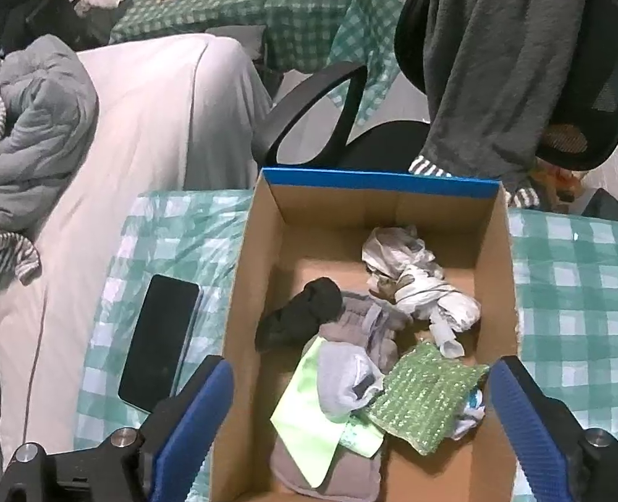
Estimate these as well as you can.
- Can you tell how far the grey garment at [356, 328] is from the camera (mm)?
- 327 millimeters
- Is the green knitted cloth at [424, 396] more distant from the camera than 130 millimeters? Write 1 for yes and 0 for no.
- 1
- Which is the far one, the dark phone at [159, 344] or the cardboard box at [499, 285]?
- the dark phone
- Does the pale green cloth at [310, 427] or the spot at pixel [87, 492] sit farther from the camera?
- the pale green cloth at [310, 427]
- Depth check: which is nearer the camera, the black sock at [301, 313] or the spot at pixel [545, 91]?
- the black sock at [301, 313]
- Which is farther out, the spot at pixel [143, 462] or the white crumpled cloth at [412, 279]?
- the white crumpled cloth at [412, 279]
- Say the depth of the spot at pixel [491, 276]. [mm]
- 321 millimeters
